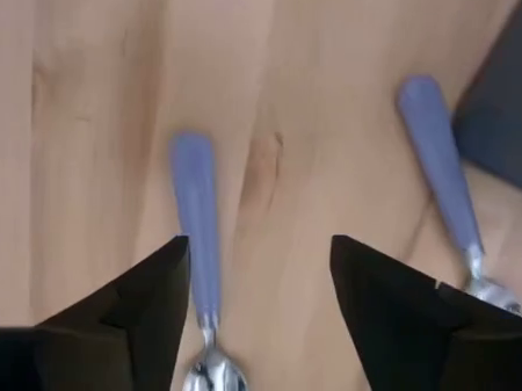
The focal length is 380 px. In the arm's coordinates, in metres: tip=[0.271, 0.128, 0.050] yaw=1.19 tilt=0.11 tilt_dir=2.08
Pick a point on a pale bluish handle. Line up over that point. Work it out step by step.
Pale bluish handle: at (196, 224)
Where the gripper would land: (245, 187)
Gap right in the picture: about -0.022 m
Gap up in the picture: about -0.017 m
Picture right, in the arm's axes = (cos(yaw), sin(yaw)) = (cos(1.19), sin(1.19)) = (0.372, 0.928)
Picture up, in the arm's axes = (-sin(yaw), cos(yaw)) = (-0.928, 0.372)
Move = gap right * picture right + gap up * picture up = -0.022 * (0.372, 0.928) + (-0.017) * (-0.928, 0.372) = (0.008, -0.027) m
New position = tip + move = (0.271, 0.128) + (0.008, -0.027) = (0.279, 0.101) m
Distance to move = sqrt(0.008^2 + (-0.027)^2) = 0.028 m
Lined up before moving (within 0.02 m)? 0.028 >= 0.02, so no
